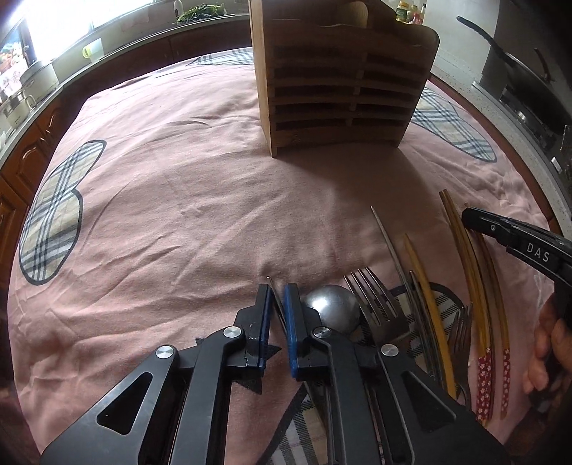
How far is the spot at (x=415, y=302) from me, looking through this camera? (Unit: meters) Tell me briefly.
I'd estimate 0.118 meters.

Identify whichever of the spot at (x=180, y=143) and the yellow chopstick at (x=427, y=293) lies farther from the camera. Tell me briefly.
I'd go with the spot at (x=180, y=143).

depth from camera for the spot at (x=287, y=240)
(Unit: meters) Tell me briefly.
Its depth is about 0.141 meters.

Is distance camera to the wooden utensil rack at (x=343, y=82) smaller than 0.19 meters? Yes or no?
yes

What is the distance between the camera and the fork at (x=375, y=304)? (Unit: meters) Tell me briefly.
Somewhere near 0.119 meters.

Camera distance of the thin metal rod at (x=270, y=283)? (Unit: meters) Tell me briefly.
Estimated at 0.127 meters.

